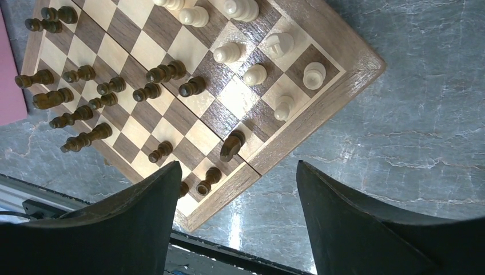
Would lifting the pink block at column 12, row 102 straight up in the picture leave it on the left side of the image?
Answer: yes
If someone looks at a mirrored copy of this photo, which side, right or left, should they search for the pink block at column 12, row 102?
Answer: right
